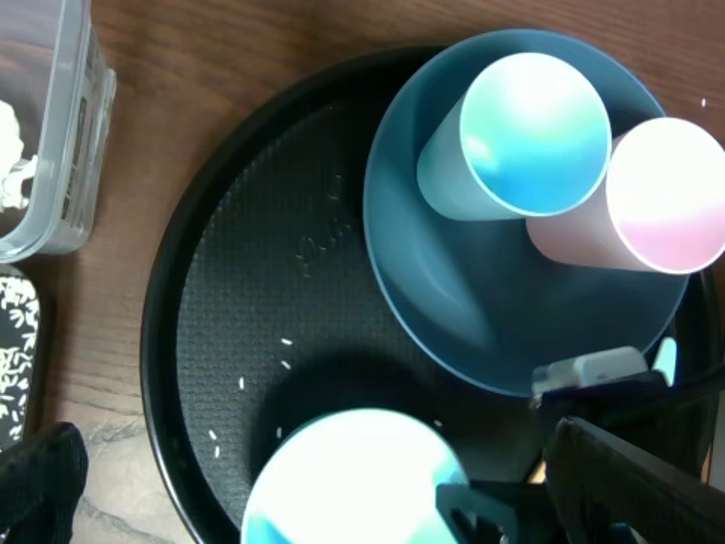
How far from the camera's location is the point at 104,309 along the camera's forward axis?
0.259m

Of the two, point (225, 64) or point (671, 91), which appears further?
point (671, 91)

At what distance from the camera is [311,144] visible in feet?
0.956

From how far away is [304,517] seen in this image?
0.266 m

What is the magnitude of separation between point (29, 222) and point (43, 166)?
0.022m

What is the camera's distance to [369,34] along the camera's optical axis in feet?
1.014

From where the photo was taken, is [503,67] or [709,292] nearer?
[503,67]

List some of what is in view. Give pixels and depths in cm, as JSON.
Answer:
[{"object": "light-blue cup", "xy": [526, 136], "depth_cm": 27.1}, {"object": "round black tray", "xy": [159, 377], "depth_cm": 25.2}, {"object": "pink cup", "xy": [669, 197], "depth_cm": 25.2}, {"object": "dark-blue plate", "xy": [465, 287], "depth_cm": 31.1}]

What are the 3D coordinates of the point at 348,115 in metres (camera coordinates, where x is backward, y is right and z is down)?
(-0.299, -0.009, -0.095)

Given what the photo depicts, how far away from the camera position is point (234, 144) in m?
0.268

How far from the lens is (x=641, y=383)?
18.8cm

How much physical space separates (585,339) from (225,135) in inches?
9.65

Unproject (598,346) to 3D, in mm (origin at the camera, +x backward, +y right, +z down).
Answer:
(-298, 137, 44)

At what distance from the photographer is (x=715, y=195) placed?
0.257 metres

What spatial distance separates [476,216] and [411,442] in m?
0.129

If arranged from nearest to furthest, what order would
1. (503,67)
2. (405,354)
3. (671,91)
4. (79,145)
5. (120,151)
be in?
(79,145), (503,67), (120,151), (405,354), (671,91)

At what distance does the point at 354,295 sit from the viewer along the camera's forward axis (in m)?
0.294

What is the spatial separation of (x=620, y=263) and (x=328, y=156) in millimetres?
167
